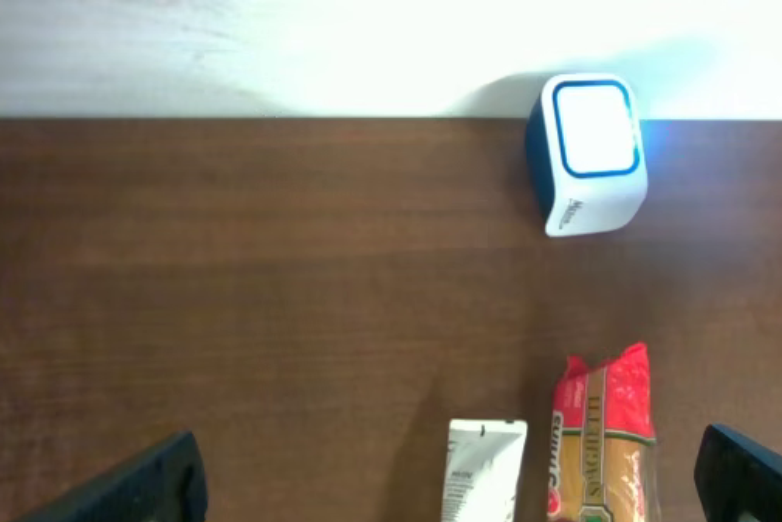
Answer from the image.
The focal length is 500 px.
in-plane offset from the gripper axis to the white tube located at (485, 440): Right 2.1 centimetres, down 17.5 centimetres
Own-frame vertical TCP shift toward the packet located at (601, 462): Down
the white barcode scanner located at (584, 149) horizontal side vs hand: Right
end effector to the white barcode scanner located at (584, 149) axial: 37.6 centimetres
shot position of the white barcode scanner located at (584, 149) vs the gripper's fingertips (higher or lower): Higher
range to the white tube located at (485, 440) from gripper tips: 25.7 centimetres
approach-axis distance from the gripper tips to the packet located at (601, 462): 18.6 centimetres
